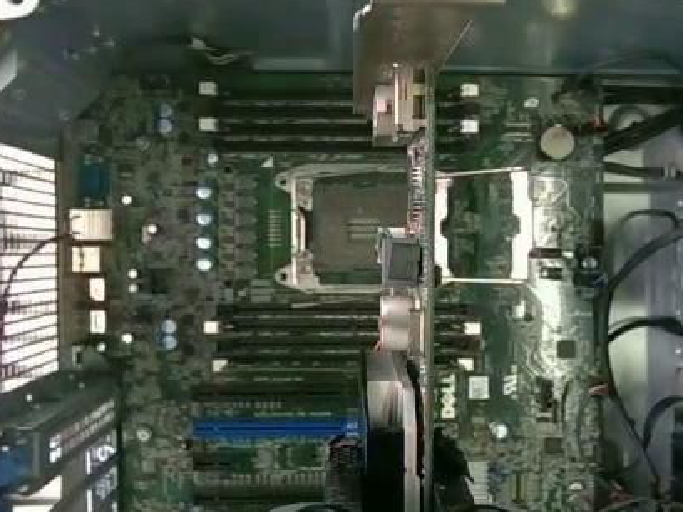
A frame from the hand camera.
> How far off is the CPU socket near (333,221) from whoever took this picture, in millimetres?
385 mm
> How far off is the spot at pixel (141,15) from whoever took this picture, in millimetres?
287 mm
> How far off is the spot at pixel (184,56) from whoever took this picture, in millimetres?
357 mm
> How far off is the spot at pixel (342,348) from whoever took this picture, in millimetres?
385 mm
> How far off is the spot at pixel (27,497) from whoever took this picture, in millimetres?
282 mm
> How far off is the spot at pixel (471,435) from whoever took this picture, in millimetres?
387 mm
